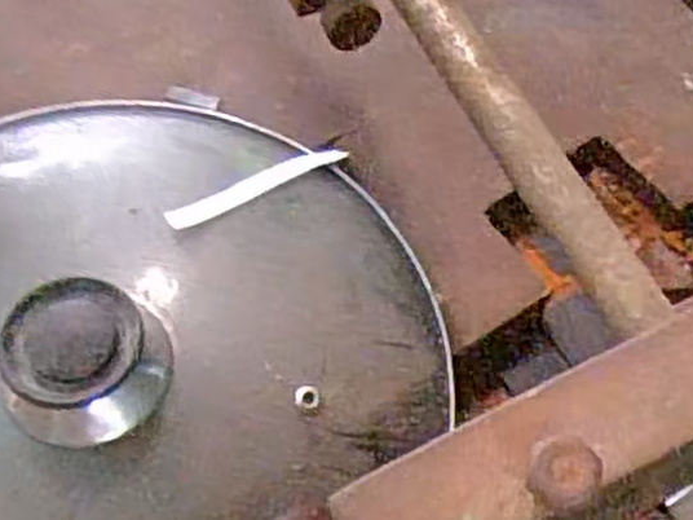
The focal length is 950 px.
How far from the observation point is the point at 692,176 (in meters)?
0.409

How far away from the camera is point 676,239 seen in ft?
1.328

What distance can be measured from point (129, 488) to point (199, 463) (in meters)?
0.023

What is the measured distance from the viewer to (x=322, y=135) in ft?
1.346

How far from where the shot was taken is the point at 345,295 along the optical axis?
0.352 metres

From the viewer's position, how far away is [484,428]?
0.599 feet

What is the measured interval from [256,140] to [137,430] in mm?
142

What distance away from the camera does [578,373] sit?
18.6 centimetres

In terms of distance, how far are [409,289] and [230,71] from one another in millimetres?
140

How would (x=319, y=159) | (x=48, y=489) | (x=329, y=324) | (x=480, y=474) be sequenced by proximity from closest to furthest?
(x=480, y=474), (x=48, y=489), (x=329, y=324), (x=319, y=159)

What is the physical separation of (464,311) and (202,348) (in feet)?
0.337

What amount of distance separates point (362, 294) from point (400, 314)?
0.052 feet

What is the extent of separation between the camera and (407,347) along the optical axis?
346 mm

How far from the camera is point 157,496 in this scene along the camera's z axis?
305 mm

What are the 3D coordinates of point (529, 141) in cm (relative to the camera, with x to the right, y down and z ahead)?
(4.8, -3.1, 24.9)

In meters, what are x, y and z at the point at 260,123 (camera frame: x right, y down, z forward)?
(-0.037, -0.059, 0.412)

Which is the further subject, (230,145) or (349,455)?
(230,145)

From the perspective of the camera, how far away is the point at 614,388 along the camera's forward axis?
0.184 meters

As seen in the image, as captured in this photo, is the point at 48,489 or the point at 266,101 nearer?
the point at 48,489

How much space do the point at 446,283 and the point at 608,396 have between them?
189 millimetres

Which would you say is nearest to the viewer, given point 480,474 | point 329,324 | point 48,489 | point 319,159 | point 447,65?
point 480,474

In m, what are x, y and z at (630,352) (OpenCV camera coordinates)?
(0.057, 0.018, 0.187)

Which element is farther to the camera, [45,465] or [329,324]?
[329,324]
